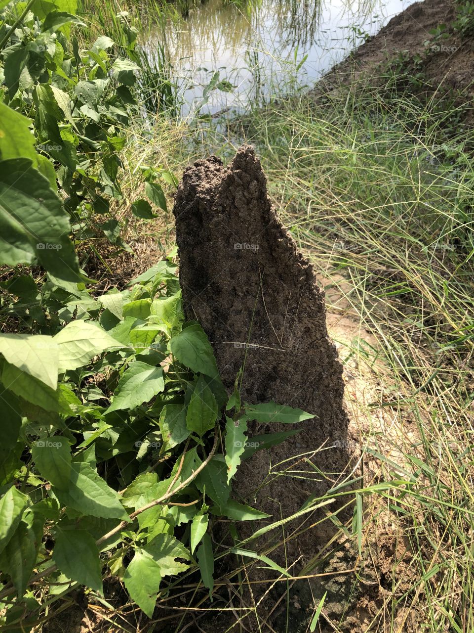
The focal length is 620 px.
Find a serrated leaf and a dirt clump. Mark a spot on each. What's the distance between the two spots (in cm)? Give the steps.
Serrated leaf: at (90, 494), depth: about 59.4 cm
Dirt clump: at (261, 329), depth: about 73.7 cm
Offset across the image: about 22.9 cm
Depth offset = 73.7 - 59.4 = 14.3 cm
Total distance = sqrt(offset across the image^2 + depth offset^2) = sqrt(22.9^2 + 14.3^2) = 27.0 cm
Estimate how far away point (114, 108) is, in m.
0.892
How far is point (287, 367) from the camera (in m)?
0.736
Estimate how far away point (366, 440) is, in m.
0.822
